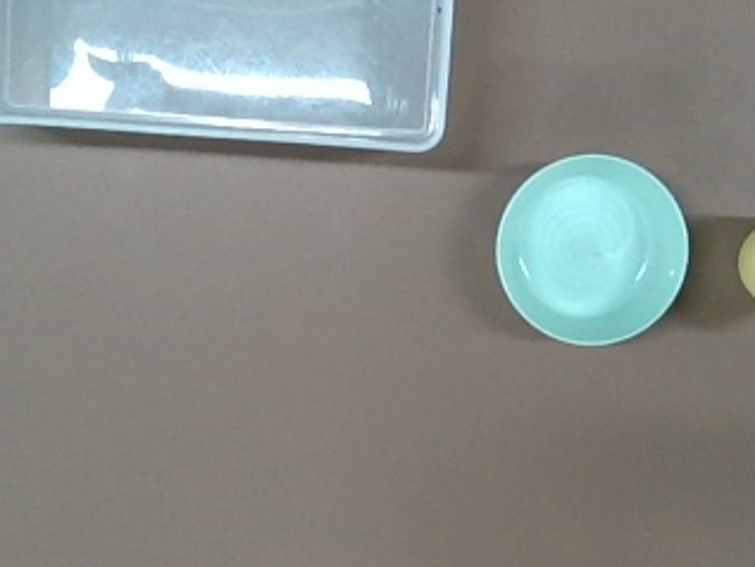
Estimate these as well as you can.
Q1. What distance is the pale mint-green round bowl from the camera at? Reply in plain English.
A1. I'd estimate 62 cm.

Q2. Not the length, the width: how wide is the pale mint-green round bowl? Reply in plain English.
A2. Somewhere near 12 cm.

